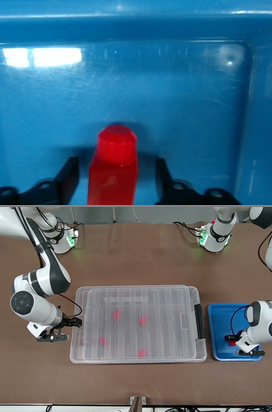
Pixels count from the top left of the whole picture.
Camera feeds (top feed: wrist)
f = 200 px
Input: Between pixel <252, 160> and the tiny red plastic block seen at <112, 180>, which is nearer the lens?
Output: The tiny red plastic block seen at <112, 180>
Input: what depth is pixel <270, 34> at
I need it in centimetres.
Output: 11.8 cm
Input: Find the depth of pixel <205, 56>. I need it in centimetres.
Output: 13.6 cm
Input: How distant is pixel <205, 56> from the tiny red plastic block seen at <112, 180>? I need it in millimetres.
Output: 102 mm
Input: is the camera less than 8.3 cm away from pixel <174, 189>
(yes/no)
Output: No
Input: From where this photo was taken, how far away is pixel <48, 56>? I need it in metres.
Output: 0.133 m
